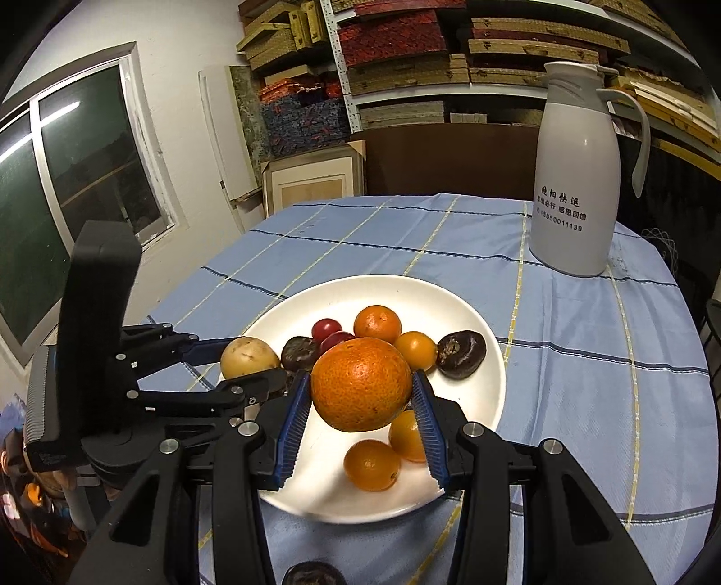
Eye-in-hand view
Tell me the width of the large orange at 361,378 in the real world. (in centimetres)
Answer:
4.1 centimeters
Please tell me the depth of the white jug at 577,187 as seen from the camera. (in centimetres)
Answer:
24.4 centimeters
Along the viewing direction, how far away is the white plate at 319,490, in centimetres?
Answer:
17.0 centimeters
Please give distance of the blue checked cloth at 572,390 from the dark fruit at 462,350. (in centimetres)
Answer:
11.8 centimeters
